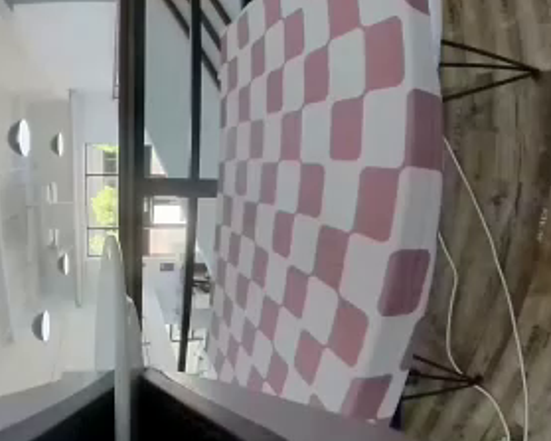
distance camera pixel (172, 155)
=> ~2156mm
Tell me the distance between the camera and pixel (326, 382).
=> ~463mm
What distance separates pixel (338, 323) from the camera?
=> ~455mm
Estimate the distance from the camera to pixel (366, 374).
=> ~405mm
I'd like the distance from the camera to pixel (309, 376).
=> ~502mm
Please report the distance between the lens and pixel (220, 4).
=> ~2183mm
